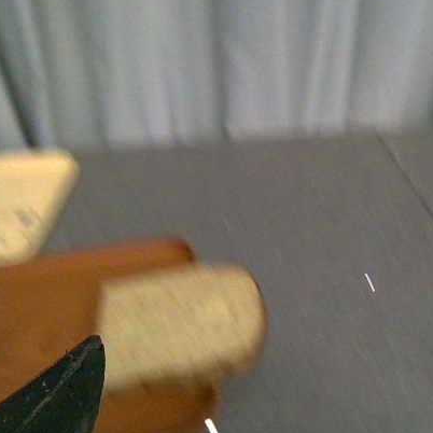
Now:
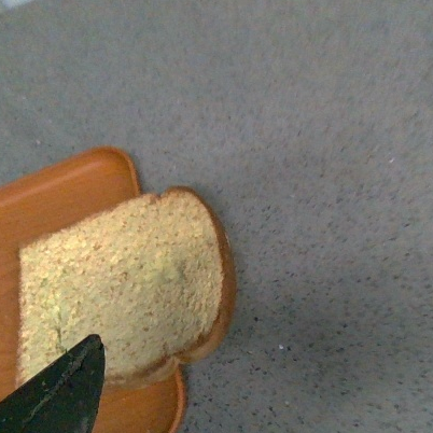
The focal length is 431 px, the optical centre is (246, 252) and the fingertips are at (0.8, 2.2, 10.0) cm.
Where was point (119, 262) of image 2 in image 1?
[186, 303]
